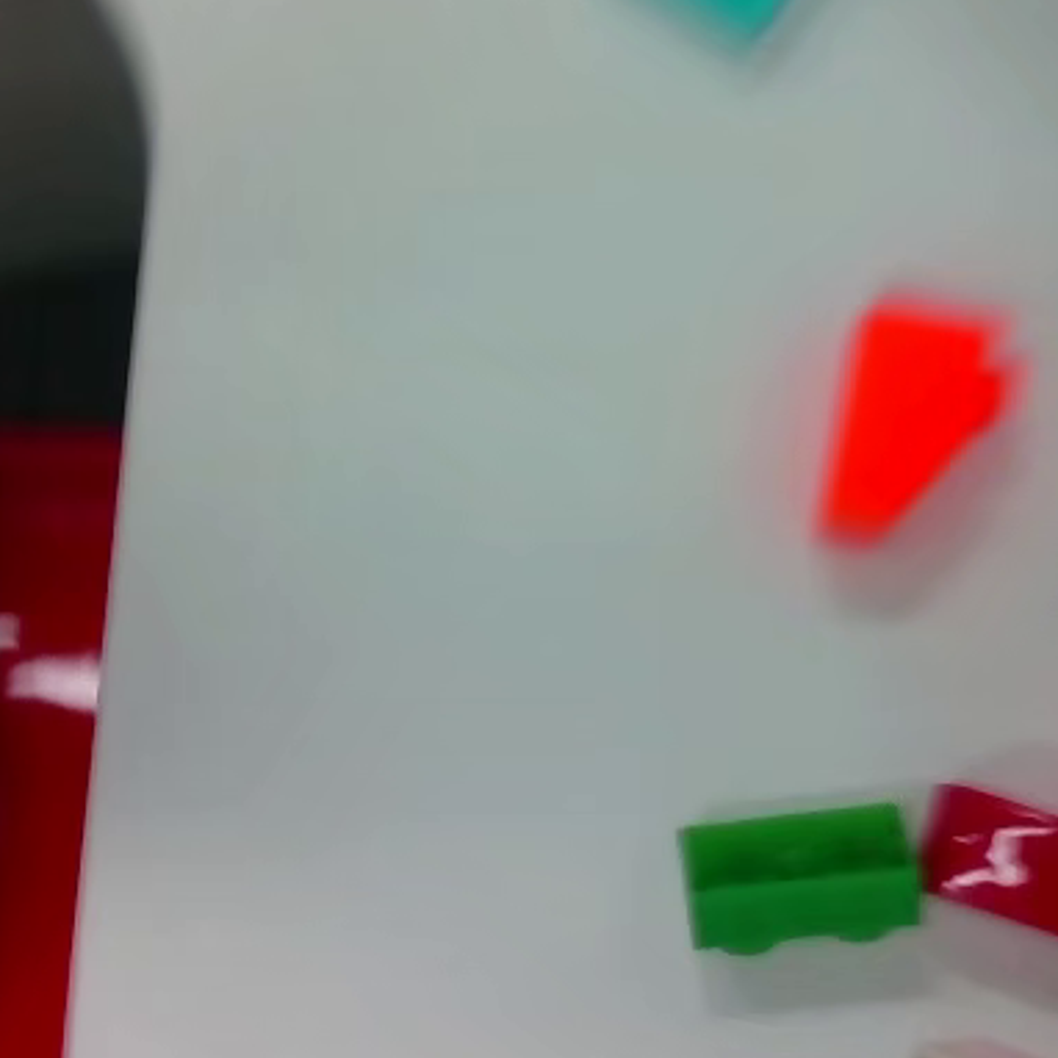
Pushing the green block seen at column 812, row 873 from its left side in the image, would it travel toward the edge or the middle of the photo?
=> the edge
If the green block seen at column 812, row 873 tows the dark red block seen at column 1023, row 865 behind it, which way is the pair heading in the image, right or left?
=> left
